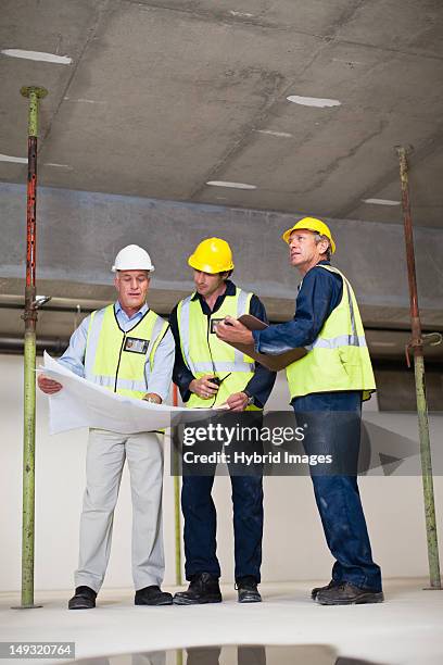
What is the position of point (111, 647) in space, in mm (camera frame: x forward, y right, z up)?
(2482, -323, -922)

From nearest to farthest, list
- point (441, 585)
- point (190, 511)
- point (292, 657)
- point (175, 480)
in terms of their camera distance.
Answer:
point (292, 657)
point (190, 511)
point (441, 585)
point (175, 480)

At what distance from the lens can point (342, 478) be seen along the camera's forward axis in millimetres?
3723

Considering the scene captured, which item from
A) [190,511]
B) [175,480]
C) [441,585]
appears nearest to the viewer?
[190,511]

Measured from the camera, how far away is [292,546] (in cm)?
794

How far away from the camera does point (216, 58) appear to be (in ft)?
14.1

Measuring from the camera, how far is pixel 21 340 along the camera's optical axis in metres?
7.32

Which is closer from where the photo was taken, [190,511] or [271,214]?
[190,511]

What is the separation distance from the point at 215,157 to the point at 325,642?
361 cm

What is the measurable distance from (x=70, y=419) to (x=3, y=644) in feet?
5.33

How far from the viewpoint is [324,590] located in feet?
12.1

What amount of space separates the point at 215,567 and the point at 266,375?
955 millimetres

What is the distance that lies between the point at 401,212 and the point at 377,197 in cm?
38

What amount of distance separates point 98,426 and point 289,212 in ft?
9.62

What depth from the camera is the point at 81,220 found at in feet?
19.4

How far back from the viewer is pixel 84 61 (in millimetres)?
4312

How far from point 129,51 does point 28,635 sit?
2.79 m

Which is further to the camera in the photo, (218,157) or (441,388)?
(441,388)

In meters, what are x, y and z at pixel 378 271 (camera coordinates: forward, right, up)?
(6.61, 1.22, 0.48)

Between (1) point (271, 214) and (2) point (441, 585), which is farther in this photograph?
(1) point (271, 214)

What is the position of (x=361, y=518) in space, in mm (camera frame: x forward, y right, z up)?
(3732, 615, -821)

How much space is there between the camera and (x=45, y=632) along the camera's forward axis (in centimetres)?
283

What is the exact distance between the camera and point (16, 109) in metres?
4.80
